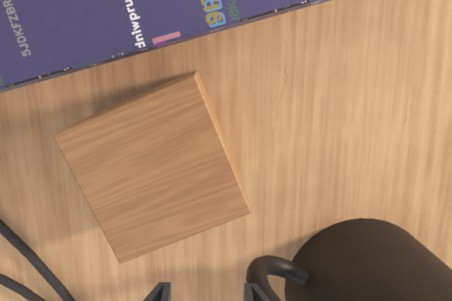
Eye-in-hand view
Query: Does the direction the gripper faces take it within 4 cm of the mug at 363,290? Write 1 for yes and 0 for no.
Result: 0
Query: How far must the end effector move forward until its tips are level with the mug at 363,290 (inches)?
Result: 2.3
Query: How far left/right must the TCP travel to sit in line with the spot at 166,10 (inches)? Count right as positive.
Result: -0.7
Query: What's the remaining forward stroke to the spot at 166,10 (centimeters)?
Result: 10.0
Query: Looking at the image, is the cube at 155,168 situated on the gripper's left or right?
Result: left
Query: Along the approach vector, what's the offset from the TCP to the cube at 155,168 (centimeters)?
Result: 6.6
